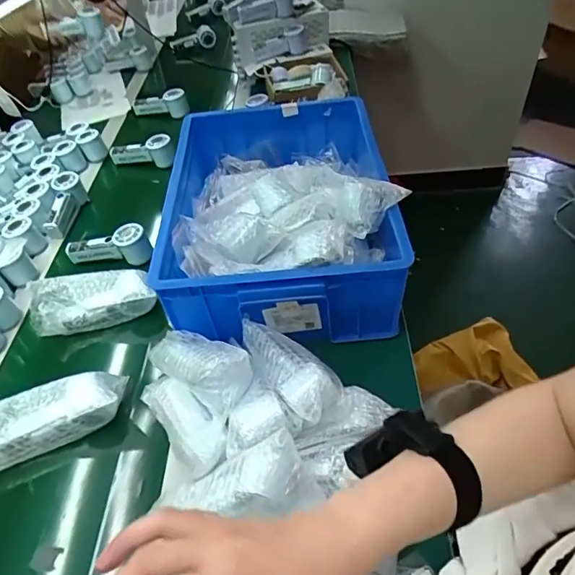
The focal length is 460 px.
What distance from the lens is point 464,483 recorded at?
30.1 centimetres

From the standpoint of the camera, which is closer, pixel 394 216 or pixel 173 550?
pixel 173 550

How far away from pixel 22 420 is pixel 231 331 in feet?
0.963

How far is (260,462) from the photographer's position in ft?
1.486

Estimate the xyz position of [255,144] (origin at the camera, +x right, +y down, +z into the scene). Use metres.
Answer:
(-0.065, -0.287, 0.932)

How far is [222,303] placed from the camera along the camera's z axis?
0.623 metres

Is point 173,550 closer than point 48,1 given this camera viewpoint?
Yes

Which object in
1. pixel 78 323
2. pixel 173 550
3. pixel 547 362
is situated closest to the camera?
pixel 173 550

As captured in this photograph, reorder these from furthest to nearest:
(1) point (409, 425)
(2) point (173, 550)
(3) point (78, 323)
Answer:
(3) point (78, 323) > (1) point (409, 425) > (2) point (173, 550)

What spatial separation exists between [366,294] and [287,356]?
5.60 inches

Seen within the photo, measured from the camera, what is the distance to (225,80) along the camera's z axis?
1520 mm

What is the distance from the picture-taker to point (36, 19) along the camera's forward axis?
1.144 metres

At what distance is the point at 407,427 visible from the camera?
0.330m

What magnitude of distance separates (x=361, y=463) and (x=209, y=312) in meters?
0.348

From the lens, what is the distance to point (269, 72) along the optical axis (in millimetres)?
1197

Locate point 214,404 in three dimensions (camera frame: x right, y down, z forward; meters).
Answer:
(-0.088, 0.142, 0.561)

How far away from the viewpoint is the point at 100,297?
750 millimetres

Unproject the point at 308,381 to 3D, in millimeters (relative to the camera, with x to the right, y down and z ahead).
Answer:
(25, 108, 535)

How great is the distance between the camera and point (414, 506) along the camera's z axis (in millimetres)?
277

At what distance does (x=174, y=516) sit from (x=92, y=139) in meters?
1.011

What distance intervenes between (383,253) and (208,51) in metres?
1.165

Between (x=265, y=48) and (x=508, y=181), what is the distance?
1311 millimetres

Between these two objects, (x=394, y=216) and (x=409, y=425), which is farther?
(x=394, y=216)
